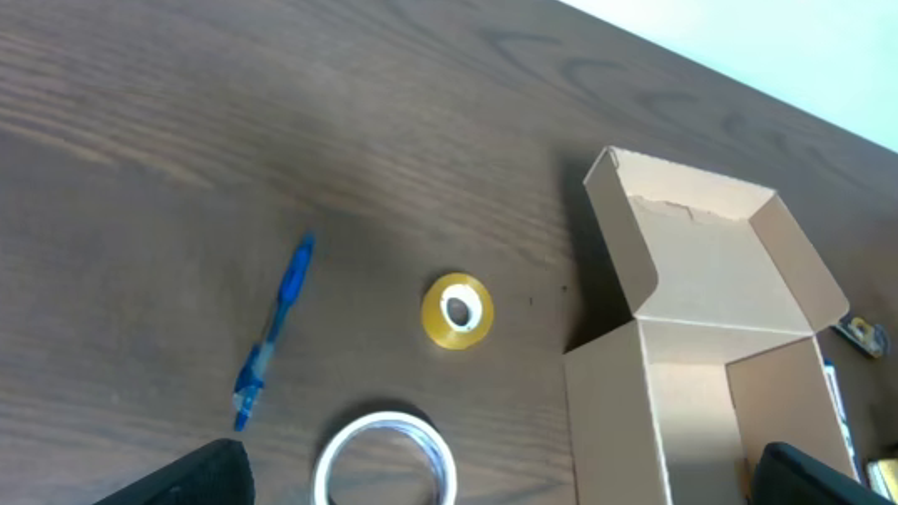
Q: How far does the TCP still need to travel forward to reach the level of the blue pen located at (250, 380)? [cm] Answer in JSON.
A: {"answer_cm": 20.9}
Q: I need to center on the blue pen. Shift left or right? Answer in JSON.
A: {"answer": "left"}
